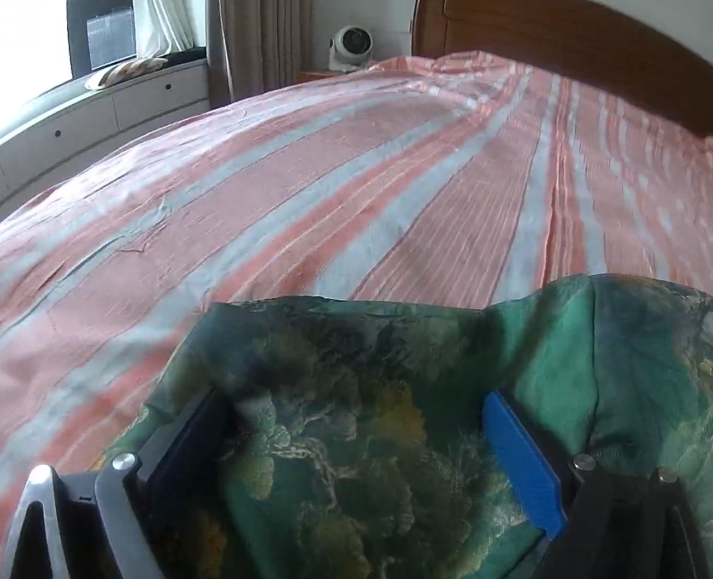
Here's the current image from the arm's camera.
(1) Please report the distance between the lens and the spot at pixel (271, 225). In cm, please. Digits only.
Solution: 28.1
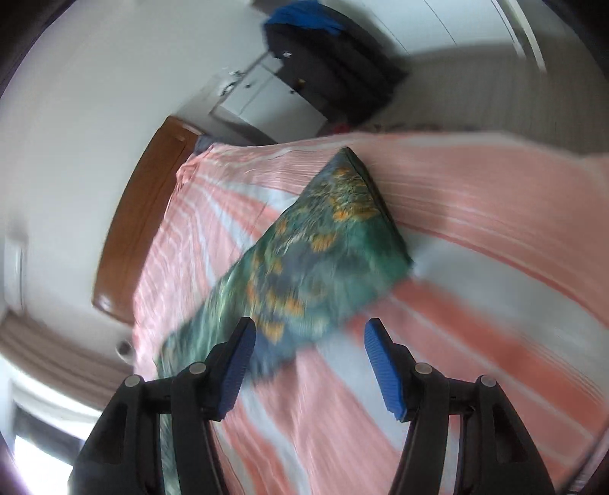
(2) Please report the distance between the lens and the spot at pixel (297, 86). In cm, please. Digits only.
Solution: 131.6
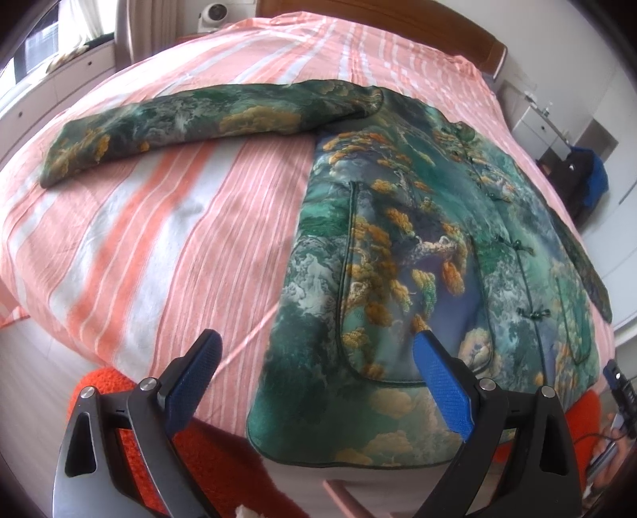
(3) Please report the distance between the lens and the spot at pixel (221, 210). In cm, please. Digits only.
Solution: 18.8
